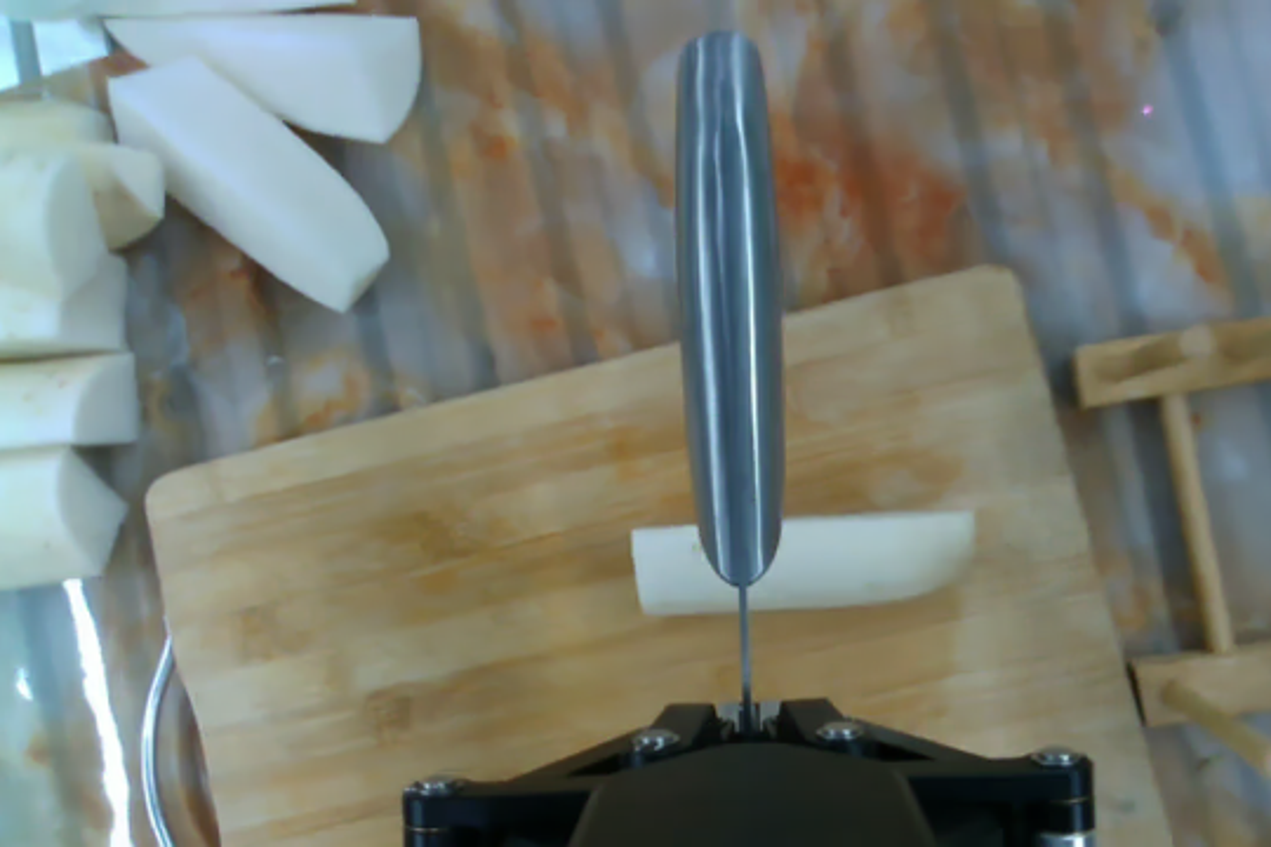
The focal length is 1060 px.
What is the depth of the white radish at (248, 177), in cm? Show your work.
Physical size ≈ 12.0 cm
Opposite edges: (127, 76), (371, 279)
Size in pixels = √((371 - 127)² + (279 - 76)²) = 317 px
Distance = focal length · physical size / size in pixels = 1060 · 12.0 / 317 = 40.1 cm
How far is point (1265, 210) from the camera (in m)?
0.385
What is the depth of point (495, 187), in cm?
41.6
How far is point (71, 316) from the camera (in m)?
0.398
